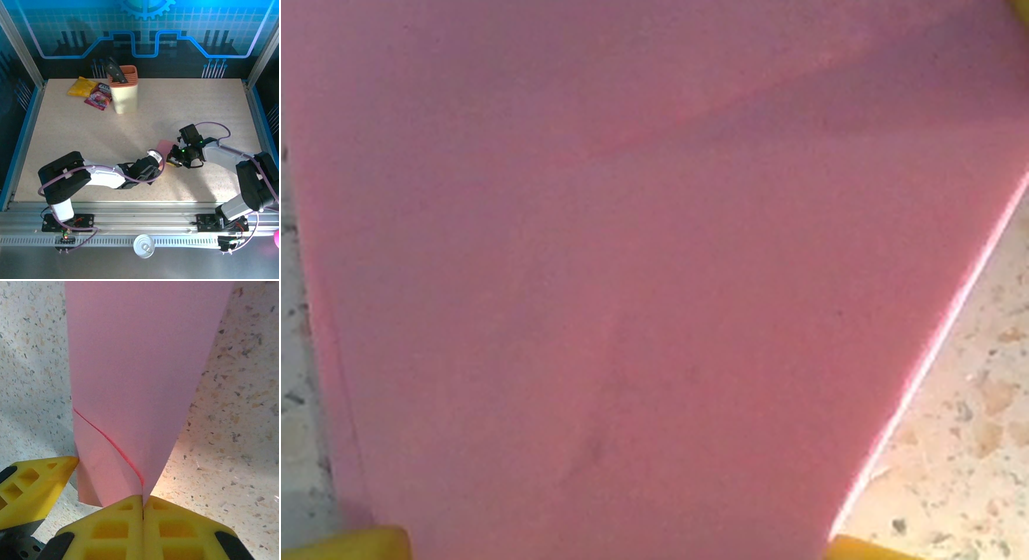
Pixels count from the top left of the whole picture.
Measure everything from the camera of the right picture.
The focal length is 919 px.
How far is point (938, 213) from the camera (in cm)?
10.7
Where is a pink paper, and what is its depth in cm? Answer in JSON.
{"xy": [630, 153], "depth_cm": 11.1}
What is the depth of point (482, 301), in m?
0.107
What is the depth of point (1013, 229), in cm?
11.0
